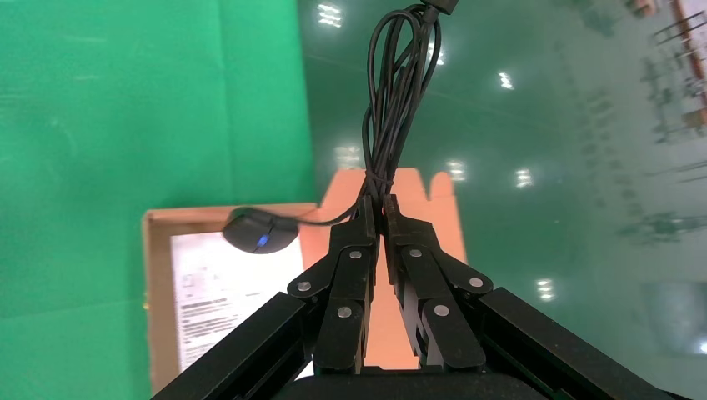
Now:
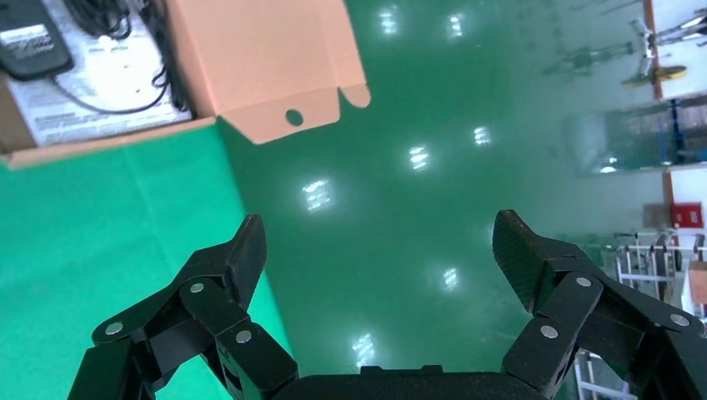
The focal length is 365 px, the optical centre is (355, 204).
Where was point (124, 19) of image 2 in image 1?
hidden
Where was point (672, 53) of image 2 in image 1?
out of view
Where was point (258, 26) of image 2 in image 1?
[393, 311]
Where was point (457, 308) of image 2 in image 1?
out of view
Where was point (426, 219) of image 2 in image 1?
out of view
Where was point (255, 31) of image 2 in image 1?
[390, 317]
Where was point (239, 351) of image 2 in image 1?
on the gripper
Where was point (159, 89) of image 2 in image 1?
hidden
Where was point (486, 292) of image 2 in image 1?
out of view
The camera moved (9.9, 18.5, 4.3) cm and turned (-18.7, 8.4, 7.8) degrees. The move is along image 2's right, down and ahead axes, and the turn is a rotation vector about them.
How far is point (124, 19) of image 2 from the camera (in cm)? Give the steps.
In image 1: hidden, so can't triangulate
Estimated depth ≈ 37.5 cm
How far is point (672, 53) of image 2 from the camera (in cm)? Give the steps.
In image 1: out of view, so can't triangulate
Estimated depth ≈ 344.1 cm
